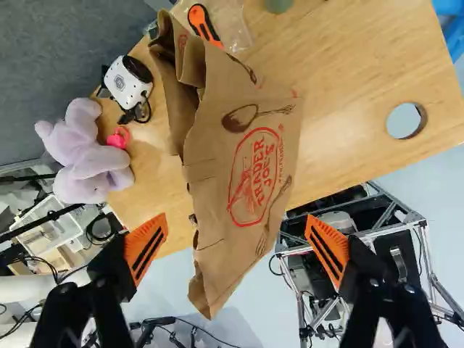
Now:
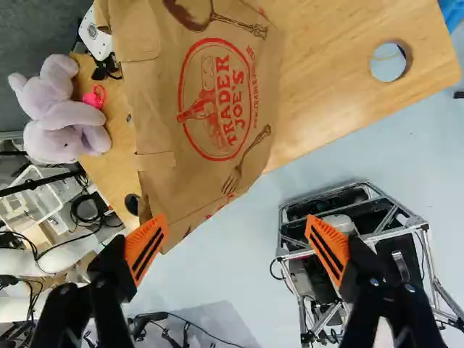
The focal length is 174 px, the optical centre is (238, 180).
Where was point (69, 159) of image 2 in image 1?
[98, 200]
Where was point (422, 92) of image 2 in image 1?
[434, 149]
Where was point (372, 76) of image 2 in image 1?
[387, 134]
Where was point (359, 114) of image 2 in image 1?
[375, 166]
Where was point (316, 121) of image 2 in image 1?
[334, 170]
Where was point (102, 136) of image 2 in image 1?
[127, 175]
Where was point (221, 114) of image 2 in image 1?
[253, 181]
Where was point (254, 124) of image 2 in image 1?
[278, 179]
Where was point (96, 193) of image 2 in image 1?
[111, 213]
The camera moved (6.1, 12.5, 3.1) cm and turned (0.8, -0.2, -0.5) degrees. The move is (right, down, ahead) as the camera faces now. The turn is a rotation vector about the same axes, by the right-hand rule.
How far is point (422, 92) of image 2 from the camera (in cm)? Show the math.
In image 1: (434, 149)
Lens distortion: too large to triangulate
Depth ≈ 35.4 cm
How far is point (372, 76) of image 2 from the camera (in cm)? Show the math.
In image 1: (387, 134)
Lens distortion: small
Corrected for the turn = (387, 134) rotated by (-0.8, 0.2, 0.5) degrees = (388, 138)
Parallax in y = 138 − 76 = 62 px
Pixels from centre = 138 − 180 = -42 px
Depth = (focal length × move down − pixels from centre × move ahead) / parallax = (174 × 12.5 − (-42) × 3.1) / 62 = (2175 − (-130.2)) / 62 = 2305.2 / 62 = 37.2 cm
